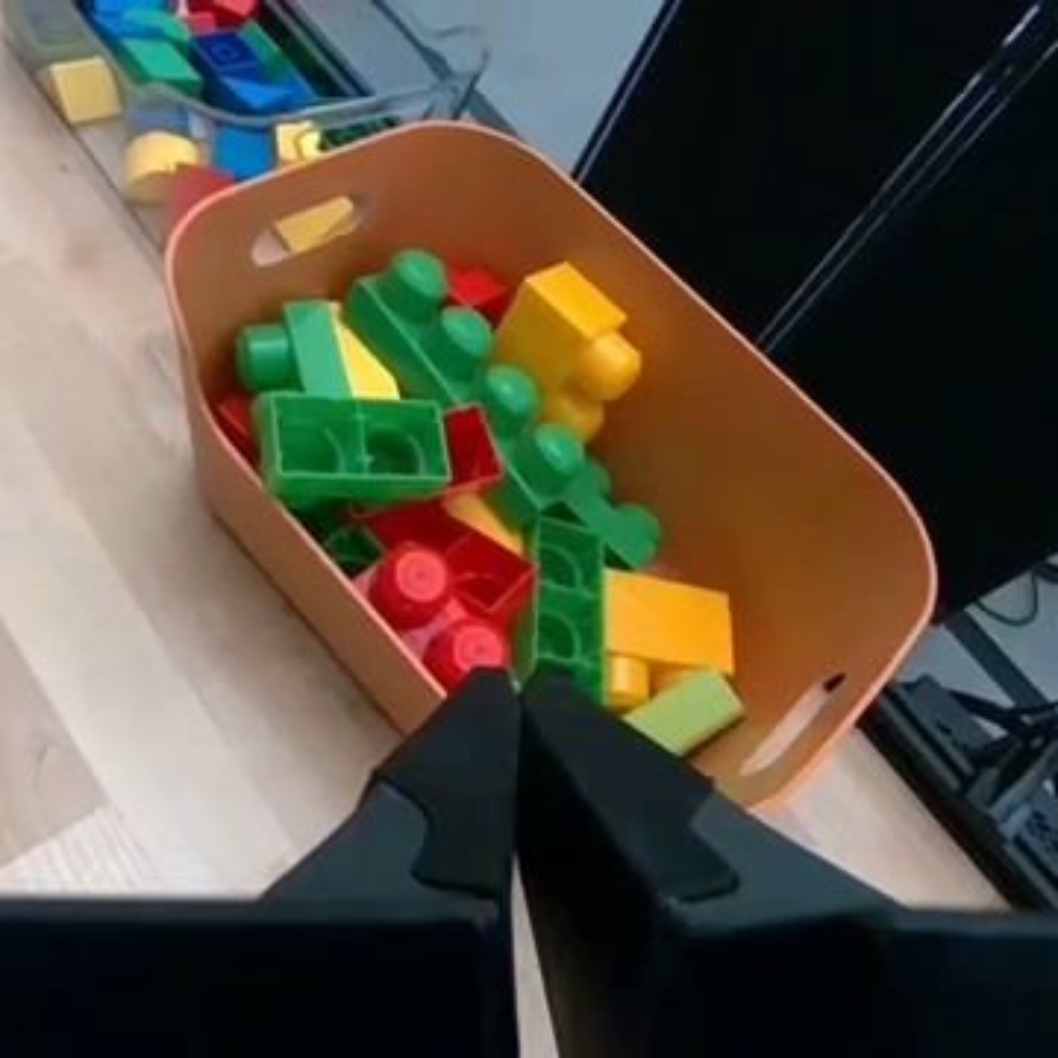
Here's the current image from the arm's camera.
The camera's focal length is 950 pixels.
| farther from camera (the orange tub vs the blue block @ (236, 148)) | the blue block |
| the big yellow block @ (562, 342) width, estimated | 58 mm |
